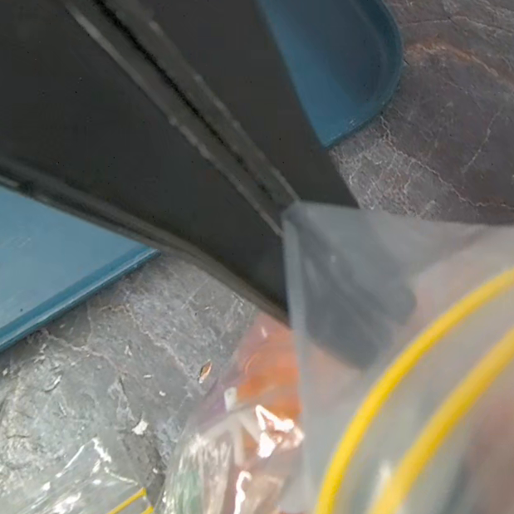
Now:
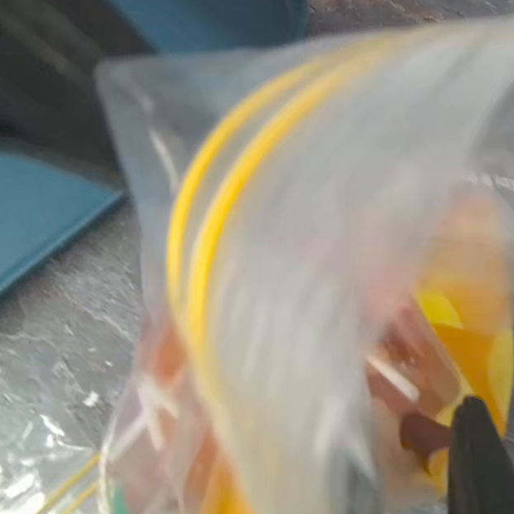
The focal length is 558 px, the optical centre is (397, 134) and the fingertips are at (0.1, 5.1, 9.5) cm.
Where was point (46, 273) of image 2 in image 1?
[116, 289]
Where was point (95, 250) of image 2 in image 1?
[164, 274]
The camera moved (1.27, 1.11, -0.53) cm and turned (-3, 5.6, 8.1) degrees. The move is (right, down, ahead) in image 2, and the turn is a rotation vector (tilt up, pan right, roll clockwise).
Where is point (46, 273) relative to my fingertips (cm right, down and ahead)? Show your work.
Match in image 1: (116, 289)
Lens distortion: small
Without the rotation = (116, 289) rotated by (3, -5.6, -8.1) degrees = (73, 309)
Parallax in y = 309 - 273 = 36 px
Pixels from centre = 309 - 134 = 175 px
Depth = (focal length * move down - pixels from centre * move ahead) / parallax = (558 * 1.11 - 175 * (-0.53)) / 36 = (619.38 - (-92.75)) / 36 = 712.13 / 36 = 19.8 cm
Right of the camera ≈ -12.5 cm
Down from the camera ≈ 4.6 cm
From the fingertips = (right, down, depth) - fingertips = (-12.5, 4.6, 19.8) - (0.1, 5.1, 9.5) = (-12.6, -0.5, 10.3) cm
Between the fingers? no
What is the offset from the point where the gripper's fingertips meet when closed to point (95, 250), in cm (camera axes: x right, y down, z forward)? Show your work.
Match in image 1: (164, 274)
Lens distortion: small
Without the rotation = (164, 274) rotated by (3, -5.6, -8.1) degrees = (122, 285)
Parallax in y = 285 - 250 = 35 px
Pixels from centre = 285 - 134 = 151 px
Depth = (focal length * move down - pixels from centre * move ahead) / parallax = (558 * 1.11 - 151 * (-0.53)) / 35 = (619.38 - (-80.03)) / 35 = 699.41 / 35 = 20.0 cm
Right of the camera ≈ -10.8 cm
Down from the camera ≈ 3.9 cm
From the fingertips = (right, down, depth) - fingertips = (-10.8, 3.9, 20.0) - (0.1, 5.1, 9.5) = (-10.9, -1.2, 10.5) cm
Between the fingers? no
